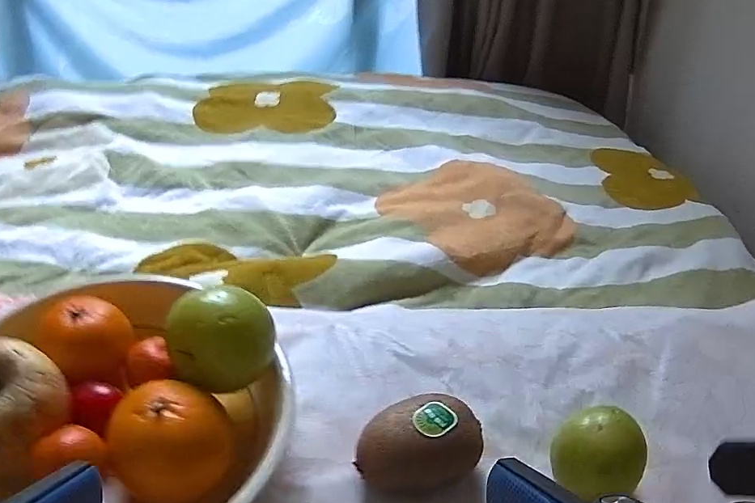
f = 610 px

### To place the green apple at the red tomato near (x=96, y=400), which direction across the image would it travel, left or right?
Left.

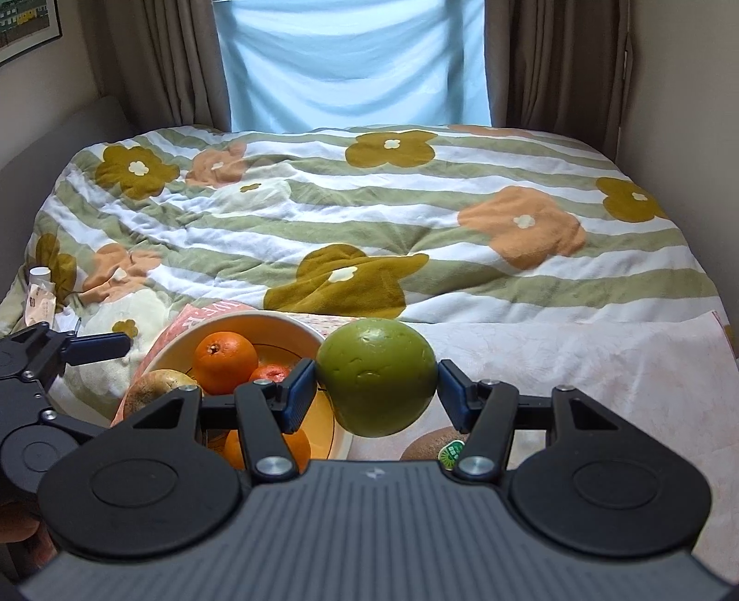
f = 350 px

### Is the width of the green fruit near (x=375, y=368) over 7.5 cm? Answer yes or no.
No.

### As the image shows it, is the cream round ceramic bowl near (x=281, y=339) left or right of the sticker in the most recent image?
Left.

